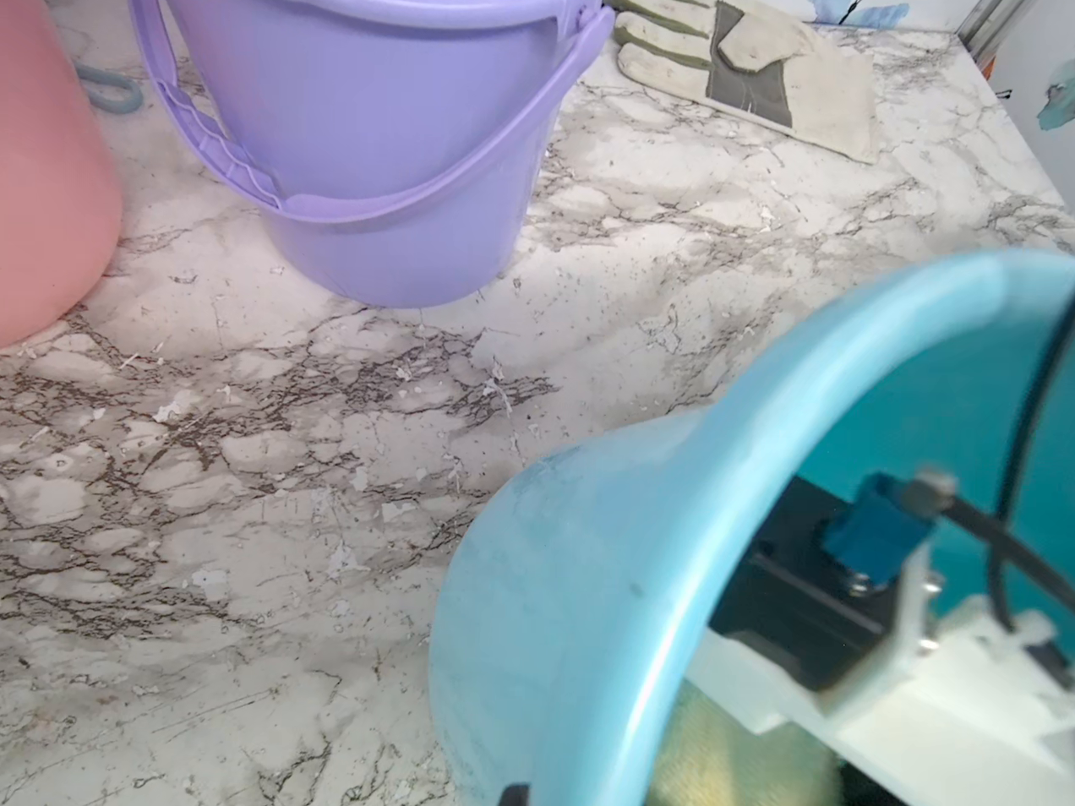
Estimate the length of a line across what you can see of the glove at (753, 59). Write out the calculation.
Real size ~ 24.9 cm
Edges: (618, 12), (874, 102)
Size in the image = sqrt((874 - 618)**2 + (102 - 12)**2) = 271 px
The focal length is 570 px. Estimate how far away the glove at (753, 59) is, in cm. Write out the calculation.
Distance from the camera = focal length * real size / size in the image = 570 * 24.9 / 271 = 52.4 cm
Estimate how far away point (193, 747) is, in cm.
24.2
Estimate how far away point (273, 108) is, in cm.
21.3
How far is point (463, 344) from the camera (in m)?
0.34
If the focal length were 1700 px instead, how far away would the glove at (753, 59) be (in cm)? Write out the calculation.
Distance from the camera = focal length * real size / size in the image = 1700 * 24.9 / 271 = 156.2 cm
